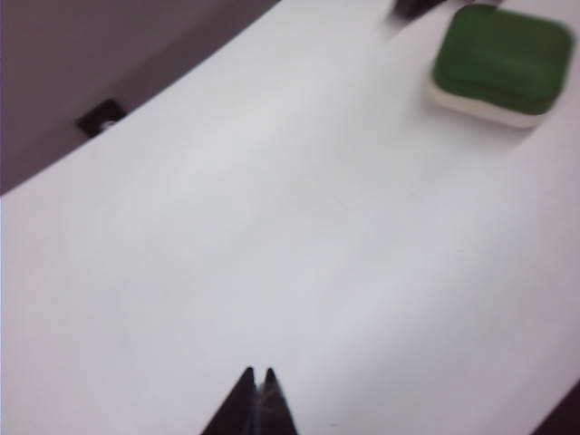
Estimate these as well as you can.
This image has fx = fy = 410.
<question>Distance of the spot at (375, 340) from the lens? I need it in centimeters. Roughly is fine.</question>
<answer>I'd say 31 centimeters.</answer>
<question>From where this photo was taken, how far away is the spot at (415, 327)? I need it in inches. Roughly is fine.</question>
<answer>The depth is 12 inches.</answer>
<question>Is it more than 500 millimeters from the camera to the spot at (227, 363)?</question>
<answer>Nope.</answer>
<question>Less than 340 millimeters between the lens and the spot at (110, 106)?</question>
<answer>Nope.</answer>
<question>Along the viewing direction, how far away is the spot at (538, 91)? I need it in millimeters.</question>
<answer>Estimated at 317 millimeters.</answer>
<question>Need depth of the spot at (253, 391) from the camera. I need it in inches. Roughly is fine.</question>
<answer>It's about 4 inches away.</answer>
